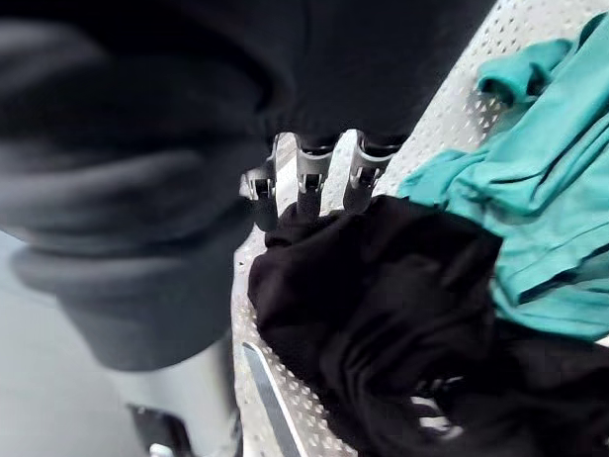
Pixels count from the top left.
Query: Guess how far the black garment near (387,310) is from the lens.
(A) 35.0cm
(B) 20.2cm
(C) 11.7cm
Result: B
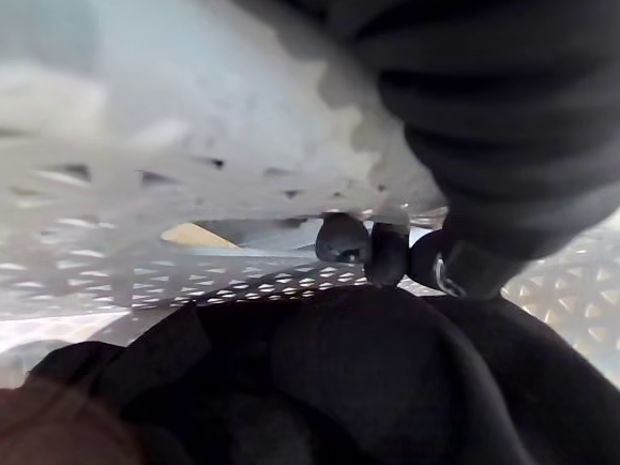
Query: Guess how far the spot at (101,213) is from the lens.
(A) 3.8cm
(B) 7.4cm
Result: B
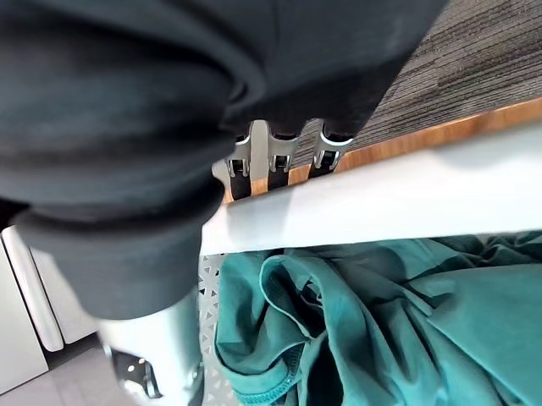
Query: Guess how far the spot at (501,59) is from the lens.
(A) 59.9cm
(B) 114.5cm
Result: A
